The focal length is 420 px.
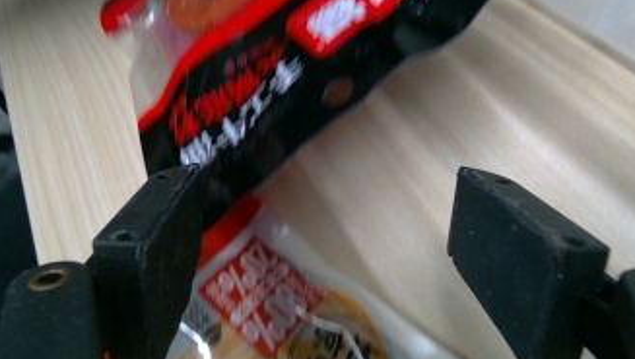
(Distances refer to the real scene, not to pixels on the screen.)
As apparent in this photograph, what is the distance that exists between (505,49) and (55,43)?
0.705ft

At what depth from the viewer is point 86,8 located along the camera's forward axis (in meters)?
0.21

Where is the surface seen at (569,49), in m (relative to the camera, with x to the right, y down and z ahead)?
(0.078, -0.041, 0.135)

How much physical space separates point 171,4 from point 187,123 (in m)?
0.06

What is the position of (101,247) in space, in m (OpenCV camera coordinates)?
(-0.032, 0.010, 0.061)

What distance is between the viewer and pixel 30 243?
20.9cm

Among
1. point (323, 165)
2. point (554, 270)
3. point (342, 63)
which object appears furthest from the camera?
point (323, 165)

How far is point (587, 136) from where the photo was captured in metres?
0.12

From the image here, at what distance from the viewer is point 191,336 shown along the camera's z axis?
11.2 centimetres

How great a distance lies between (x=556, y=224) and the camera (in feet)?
0.23

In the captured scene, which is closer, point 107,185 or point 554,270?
point 554,270

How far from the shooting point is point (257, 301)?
115mm

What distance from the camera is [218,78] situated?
0.13m

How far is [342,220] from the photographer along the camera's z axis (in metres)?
0.13

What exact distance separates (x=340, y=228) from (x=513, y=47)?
8.1cm

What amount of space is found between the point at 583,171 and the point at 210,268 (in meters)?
0.11

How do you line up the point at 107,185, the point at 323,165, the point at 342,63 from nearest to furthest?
the point at 342,63
the point at 323,165
the point at 107,185

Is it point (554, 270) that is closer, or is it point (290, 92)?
point (554, 270)

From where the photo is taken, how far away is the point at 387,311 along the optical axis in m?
0.12

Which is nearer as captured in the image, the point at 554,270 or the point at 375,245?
the point at 554,270

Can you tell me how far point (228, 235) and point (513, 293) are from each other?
0.264ft

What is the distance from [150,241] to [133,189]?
10.8 cm

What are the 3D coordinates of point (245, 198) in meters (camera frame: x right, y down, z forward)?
(-0.023, 0.006, 0.134)
